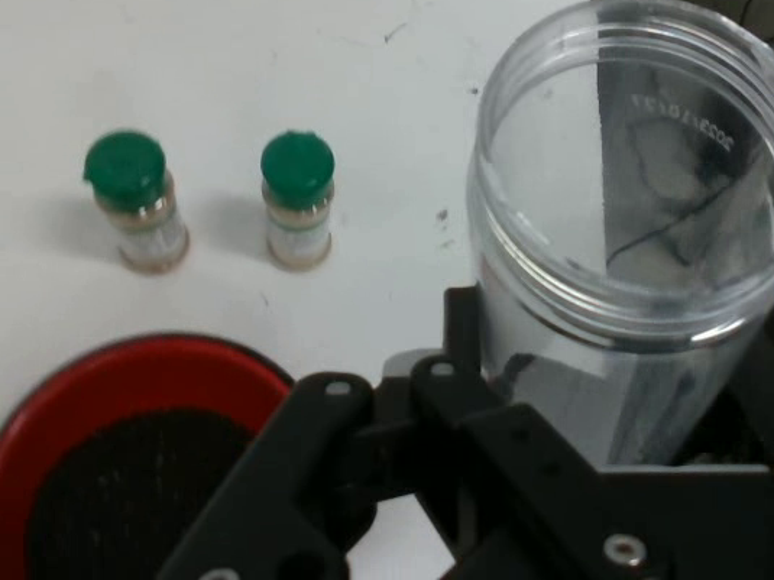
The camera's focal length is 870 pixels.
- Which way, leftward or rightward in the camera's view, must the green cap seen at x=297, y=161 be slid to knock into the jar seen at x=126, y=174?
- leftward
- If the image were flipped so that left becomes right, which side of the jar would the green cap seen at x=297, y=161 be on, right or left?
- left
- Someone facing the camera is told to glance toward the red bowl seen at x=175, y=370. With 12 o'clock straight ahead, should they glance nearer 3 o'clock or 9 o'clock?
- 3 o'clock
